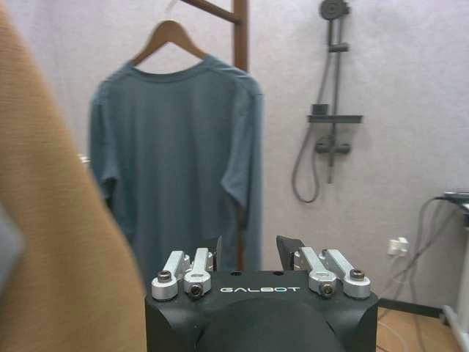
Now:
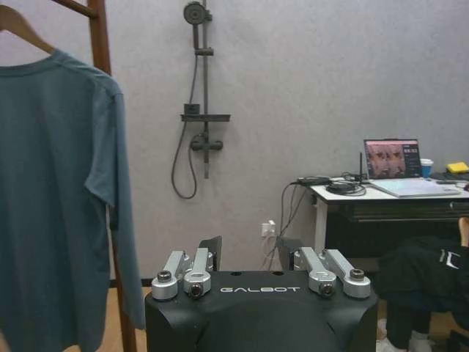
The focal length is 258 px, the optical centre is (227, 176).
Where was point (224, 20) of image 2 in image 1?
[365, 11]
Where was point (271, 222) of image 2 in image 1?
[402, 240]
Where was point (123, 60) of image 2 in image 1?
[254, 63]
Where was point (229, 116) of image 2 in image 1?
[360, 117]
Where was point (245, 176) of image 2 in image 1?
[374, 183]
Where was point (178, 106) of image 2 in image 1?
[306, 107]
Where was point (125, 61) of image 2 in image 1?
[256, 64]
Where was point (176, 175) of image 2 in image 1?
[298, 177]
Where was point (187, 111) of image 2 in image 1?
[315, 112]
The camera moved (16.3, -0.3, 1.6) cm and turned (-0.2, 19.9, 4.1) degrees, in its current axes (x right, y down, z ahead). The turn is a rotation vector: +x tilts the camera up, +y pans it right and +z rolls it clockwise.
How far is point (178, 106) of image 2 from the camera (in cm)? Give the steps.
In image 1: (306, 107)
Lens distortion: small
Corrected for the turn = (306, 107) rotated by (0.2, -19.9, -4.1) degrees = (209, 107)
Disparity in x = 209 - 178 = 31 px
Pixels from centre = 209 - 227 = -18 px
Depth = (focal length × move right - pixels from centre × move ahead) / disparity = (258 × 16.3 - (-18) × 1.6) / 31 = (4205.4 - (-28.8)) / 31 = 4234.2 / 31 = 136.6 cm
